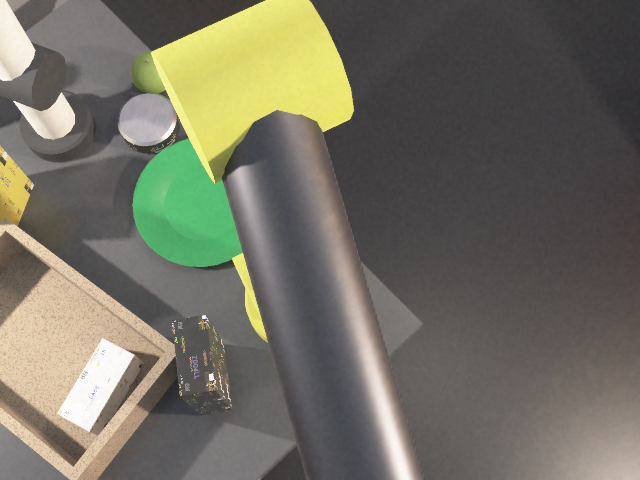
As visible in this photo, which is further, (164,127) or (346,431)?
(164,127)

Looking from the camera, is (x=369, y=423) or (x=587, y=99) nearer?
(x=369, y=423)

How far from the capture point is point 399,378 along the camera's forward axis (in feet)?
6.732

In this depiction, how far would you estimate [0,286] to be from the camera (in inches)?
46.59

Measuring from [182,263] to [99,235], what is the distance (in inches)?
5.16

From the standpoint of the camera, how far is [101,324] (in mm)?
1163

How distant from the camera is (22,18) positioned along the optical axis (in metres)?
1.389

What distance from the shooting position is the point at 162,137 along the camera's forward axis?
1218 millimetres

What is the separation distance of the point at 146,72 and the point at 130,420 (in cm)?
48.9

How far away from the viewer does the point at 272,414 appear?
3.683 feet

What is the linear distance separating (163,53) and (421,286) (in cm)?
157.9

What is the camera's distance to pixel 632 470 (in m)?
1.973

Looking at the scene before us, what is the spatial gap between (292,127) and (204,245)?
60.8cm

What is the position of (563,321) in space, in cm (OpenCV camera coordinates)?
(59.0, 19.7, 208.9)

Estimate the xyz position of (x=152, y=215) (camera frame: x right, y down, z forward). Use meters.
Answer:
(-0.234, -0.034, 1.205)

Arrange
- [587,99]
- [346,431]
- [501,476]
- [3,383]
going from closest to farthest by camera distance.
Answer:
1. [346,431]
2. [3,383]
3. [501,476]
4. [587,99]

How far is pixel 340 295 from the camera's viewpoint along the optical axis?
596mm
